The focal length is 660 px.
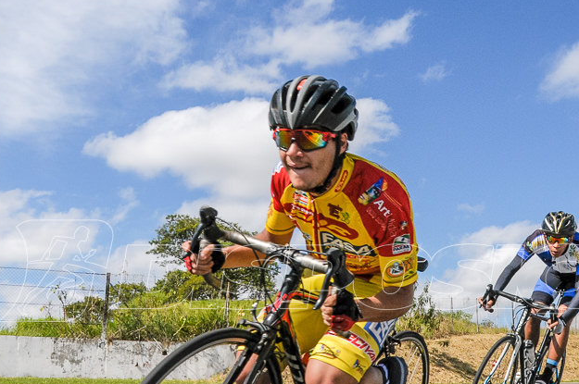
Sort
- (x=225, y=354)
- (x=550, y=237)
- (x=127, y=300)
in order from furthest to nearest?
(x=127, y=300), (x=550, y=237), (x=225, y=354)

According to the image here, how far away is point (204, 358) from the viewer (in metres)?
2.85

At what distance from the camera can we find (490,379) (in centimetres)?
630

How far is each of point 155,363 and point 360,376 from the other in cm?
1469

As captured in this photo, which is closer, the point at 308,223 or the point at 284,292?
the point at 284,292

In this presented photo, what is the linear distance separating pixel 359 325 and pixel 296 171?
2.88ft

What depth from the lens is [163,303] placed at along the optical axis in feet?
63.4

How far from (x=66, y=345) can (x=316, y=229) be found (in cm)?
1557

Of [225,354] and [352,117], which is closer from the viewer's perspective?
[225,354]

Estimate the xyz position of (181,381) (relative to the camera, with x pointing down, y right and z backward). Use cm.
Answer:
(78, -44, -273)

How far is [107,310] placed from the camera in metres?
18.3

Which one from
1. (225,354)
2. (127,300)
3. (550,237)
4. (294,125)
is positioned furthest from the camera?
(127,300)

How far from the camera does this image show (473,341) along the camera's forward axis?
20.0 metres

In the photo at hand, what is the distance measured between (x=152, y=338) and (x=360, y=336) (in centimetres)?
1568

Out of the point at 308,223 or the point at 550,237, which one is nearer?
the point at 308,223

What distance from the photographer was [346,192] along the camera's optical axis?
346cm

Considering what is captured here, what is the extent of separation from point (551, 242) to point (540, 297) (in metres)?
0.75

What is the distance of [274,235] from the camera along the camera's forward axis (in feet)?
12.8

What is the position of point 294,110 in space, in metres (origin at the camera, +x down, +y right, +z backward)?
(-0.41, 0.03, -3.39)

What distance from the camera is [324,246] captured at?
3649mm

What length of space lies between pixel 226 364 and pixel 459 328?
20.8 m

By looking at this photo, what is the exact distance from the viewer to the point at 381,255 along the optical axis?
3475 mm

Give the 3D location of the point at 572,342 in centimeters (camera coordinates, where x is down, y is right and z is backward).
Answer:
(614, 1155, -2572)
